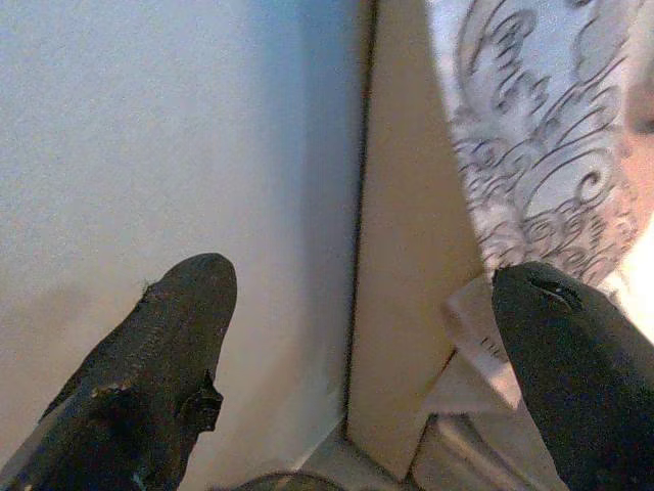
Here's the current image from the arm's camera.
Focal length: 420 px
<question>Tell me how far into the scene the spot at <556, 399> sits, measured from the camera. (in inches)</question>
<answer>3.0 inches</answer>
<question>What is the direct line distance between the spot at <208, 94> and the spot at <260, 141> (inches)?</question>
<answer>1.9 inches</answer>
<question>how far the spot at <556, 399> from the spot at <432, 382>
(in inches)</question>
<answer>17.1 inches</answer>
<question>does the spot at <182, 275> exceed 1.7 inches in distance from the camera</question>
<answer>yep</answer>
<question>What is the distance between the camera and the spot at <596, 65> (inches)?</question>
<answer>8.9 inches</answer>
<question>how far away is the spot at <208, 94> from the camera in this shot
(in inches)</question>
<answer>8.5 inches</answer>
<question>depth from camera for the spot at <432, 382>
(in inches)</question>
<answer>19.1 inches</answer>
